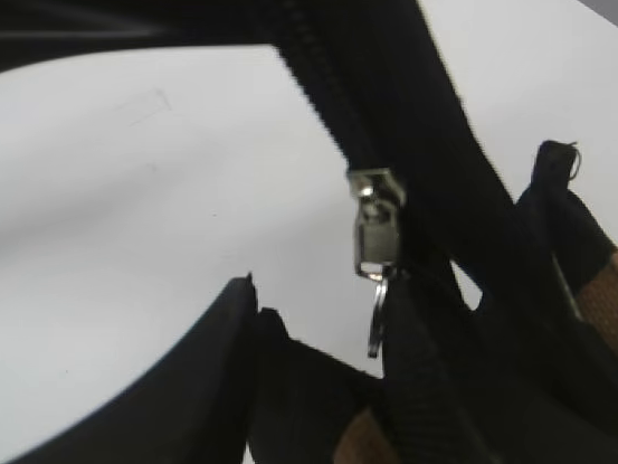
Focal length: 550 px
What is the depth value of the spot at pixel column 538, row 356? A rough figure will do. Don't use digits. Thirteen centimetres.
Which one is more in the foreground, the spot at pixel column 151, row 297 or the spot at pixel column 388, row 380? The spot at pixel column 388, row 380.
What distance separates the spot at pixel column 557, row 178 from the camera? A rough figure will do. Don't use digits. Fifteen centimetres.
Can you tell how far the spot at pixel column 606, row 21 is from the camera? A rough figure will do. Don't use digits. Forty-four centimetres.
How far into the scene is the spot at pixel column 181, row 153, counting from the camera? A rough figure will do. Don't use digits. Forty-three centimetres.
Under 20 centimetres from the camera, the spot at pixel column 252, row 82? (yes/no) No.
